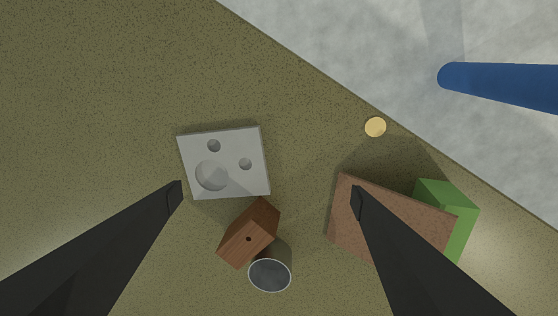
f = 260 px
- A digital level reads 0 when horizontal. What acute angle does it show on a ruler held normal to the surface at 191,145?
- about 90°
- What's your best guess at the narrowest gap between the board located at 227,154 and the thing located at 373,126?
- about 4.2 inches
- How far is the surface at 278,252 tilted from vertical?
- about 2°
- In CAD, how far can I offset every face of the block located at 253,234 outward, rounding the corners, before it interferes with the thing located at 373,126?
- about 5.3 inches
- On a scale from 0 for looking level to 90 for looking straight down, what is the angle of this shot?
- about 68°
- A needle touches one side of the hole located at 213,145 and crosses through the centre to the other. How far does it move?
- about 0.6 inches
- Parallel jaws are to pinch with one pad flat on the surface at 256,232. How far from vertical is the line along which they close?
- about 0°
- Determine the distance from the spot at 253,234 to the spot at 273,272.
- about 3.8 inches
